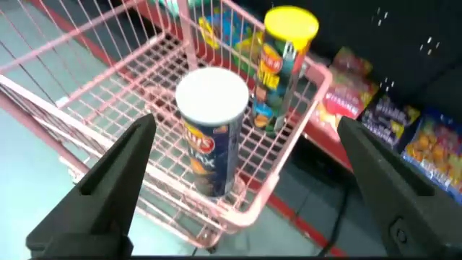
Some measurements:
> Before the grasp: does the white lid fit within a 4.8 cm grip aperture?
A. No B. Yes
A
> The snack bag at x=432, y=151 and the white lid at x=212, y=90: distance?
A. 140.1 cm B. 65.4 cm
B
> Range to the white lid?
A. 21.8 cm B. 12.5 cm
A
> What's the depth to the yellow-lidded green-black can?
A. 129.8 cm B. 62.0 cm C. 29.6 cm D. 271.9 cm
C
